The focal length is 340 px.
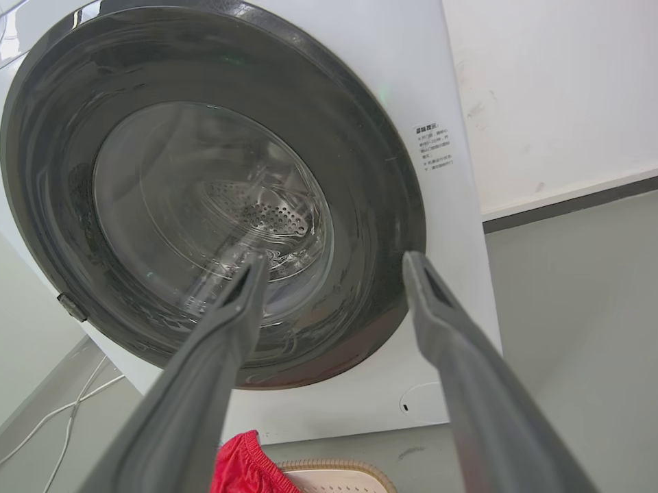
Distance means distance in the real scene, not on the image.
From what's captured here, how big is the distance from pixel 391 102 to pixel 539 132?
0.763 metres

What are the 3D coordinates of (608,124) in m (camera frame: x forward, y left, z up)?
(0.861, -0.723, 0.315)

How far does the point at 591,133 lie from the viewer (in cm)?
87.6

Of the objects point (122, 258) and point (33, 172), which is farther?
point (122, 258)

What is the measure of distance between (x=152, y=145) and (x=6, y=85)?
167 millimetres

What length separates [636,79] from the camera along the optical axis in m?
0.799

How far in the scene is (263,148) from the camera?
1.305ft

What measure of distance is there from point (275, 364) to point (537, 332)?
0.548 m

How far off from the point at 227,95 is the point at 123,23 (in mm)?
102

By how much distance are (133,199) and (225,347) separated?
44.7 cm

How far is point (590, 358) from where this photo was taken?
612 millimetres

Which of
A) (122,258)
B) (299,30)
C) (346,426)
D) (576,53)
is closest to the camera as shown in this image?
(299,30)

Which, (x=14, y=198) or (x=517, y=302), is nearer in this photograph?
(x=14, y=198)

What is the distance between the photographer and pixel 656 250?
2.469 feet

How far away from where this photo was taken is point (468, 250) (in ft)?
1.326

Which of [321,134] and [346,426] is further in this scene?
[346,426]

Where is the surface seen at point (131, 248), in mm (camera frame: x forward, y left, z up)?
(478, 278, -3)

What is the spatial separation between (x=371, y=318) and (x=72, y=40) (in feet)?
1.359

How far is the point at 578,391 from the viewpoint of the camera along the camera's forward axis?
571 millimetres

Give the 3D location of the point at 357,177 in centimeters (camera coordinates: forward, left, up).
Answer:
(33.2, -2.7, 6.8)

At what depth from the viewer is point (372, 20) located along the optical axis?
0.298 m

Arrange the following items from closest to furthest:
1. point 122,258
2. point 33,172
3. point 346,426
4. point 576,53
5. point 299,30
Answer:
point 299,30 < point 33,172 < point 122,258 < point 346,426 < point 576,53

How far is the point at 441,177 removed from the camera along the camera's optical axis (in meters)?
0.362
